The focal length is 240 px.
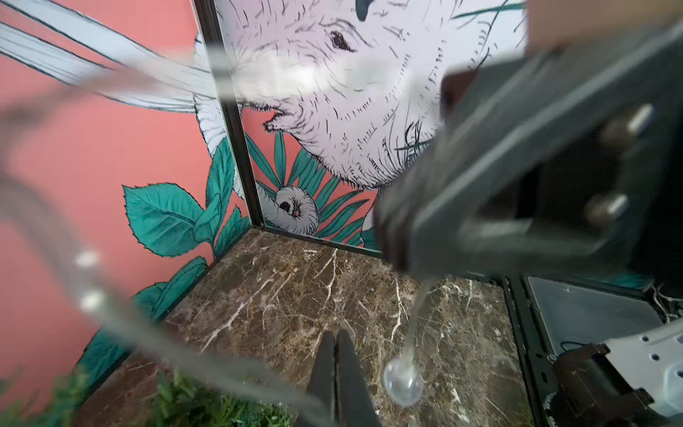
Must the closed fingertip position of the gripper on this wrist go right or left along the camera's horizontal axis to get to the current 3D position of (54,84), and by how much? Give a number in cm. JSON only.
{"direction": "left", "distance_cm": 42.9}

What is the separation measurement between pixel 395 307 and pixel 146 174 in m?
0.595

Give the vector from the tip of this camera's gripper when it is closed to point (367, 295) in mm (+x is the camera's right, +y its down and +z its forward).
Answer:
(74, 142, 461)

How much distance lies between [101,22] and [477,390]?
2.816ft

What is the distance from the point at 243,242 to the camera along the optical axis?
72.5 centimetres

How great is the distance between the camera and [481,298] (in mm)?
536

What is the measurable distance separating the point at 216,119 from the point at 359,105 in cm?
38.5

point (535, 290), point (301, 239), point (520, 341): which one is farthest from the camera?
point (301, 239)

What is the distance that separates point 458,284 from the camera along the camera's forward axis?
1.866ft

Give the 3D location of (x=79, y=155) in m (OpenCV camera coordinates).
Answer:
(-0.429, -0.081, 0.399)

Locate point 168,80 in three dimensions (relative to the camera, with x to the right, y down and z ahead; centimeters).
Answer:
(-35.9, -25.4, 51.3)

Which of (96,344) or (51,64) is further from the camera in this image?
(96,344)

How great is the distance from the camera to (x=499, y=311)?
50.9 centimetres

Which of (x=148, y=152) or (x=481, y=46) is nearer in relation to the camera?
(x=481, y=46)

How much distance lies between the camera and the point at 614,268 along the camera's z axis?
0.068m

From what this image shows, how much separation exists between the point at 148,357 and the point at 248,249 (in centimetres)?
30.5

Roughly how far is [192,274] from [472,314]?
27.08 inches

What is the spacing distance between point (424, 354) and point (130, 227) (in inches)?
24.63

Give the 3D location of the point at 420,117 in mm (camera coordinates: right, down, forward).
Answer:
(179, -175, 502)

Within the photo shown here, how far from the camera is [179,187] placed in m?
0.575

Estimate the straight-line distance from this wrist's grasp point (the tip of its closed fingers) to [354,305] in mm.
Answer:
471

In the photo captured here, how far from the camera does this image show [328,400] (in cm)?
6.3

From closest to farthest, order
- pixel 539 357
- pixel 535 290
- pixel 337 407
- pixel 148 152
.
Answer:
pixel 337 407, pixel 539 357, pixel 148 152, pixel 535 290

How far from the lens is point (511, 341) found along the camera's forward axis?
0.460m

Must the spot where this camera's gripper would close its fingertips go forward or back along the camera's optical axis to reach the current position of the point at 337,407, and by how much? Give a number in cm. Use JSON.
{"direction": "back", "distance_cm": 3.0}

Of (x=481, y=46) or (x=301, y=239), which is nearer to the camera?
(x=481, y=46)

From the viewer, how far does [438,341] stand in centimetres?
46.7
